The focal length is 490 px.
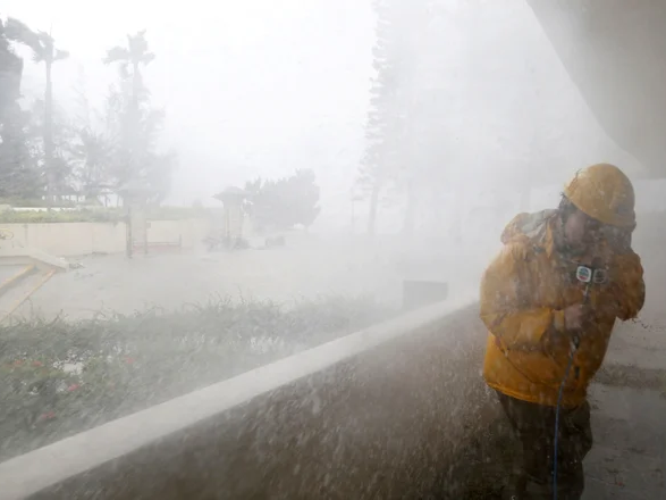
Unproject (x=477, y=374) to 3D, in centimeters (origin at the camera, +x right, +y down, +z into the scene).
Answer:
(97, 84, 326)

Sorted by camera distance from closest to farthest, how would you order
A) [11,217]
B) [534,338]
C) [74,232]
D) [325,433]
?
[534,338] → [325,433] → [11,217] → [74,232]

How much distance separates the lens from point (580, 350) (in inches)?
68.3

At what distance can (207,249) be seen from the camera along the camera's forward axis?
12.8m

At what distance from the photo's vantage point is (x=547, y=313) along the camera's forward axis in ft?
5.33

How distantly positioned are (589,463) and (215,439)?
2.41 m

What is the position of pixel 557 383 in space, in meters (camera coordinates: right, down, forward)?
(0.83, 0.49, 1.76)

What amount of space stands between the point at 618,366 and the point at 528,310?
3323 mm

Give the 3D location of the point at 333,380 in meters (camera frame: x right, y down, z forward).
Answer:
(0.00, 0.57, 2.14)

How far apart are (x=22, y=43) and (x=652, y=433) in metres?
5.16

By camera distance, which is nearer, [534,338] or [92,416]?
[534,338]

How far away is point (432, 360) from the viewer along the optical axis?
293 centimetres

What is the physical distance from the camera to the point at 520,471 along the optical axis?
2.02 meters

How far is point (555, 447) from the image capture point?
5.86 feet

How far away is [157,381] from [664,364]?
4622 mm

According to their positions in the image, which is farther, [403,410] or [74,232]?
[74,232]

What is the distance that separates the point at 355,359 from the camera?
7.59 feet

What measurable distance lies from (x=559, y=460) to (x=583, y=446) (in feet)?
0.37

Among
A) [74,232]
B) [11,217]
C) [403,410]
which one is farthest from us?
[74,232]

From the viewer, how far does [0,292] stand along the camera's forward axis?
17.3 ft

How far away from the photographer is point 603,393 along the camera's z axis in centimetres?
381

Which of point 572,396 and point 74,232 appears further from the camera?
point 74,232

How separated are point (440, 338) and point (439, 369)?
0.26m
